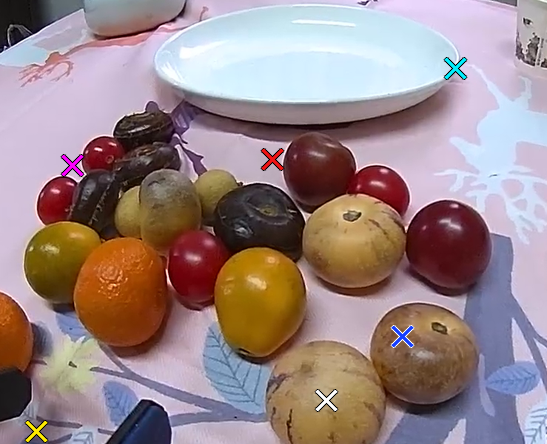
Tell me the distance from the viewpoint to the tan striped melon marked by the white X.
133 mm
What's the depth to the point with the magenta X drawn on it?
306 mm
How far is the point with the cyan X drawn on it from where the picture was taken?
314 mm
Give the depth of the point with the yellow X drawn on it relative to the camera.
157 mm
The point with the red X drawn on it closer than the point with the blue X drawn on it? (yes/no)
No
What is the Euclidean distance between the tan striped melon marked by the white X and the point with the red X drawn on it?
180 mm
